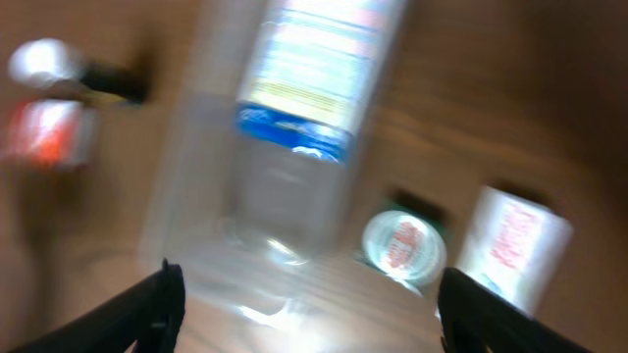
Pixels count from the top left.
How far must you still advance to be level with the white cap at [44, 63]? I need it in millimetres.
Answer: About 205 millimeters along the axis.
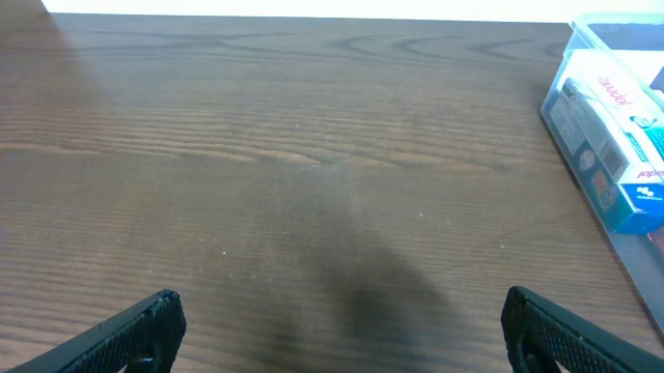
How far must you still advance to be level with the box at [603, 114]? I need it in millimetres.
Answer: About 201 millimeters along the axis.
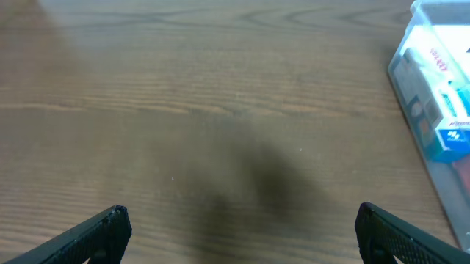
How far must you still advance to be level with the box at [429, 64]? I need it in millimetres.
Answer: About 221 millimeters along the axis.
